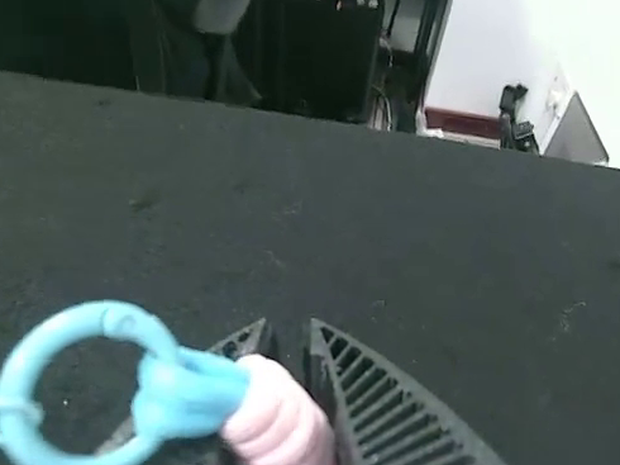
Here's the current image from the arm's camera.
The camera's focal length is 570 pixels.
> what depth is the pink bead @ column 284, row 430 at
10.0 cm
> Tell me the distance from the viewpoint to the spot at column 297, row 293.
28.6 cm
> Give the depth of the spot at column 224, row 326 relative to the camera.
26.9 cm
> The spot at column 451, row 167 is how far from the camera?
37.0 cm
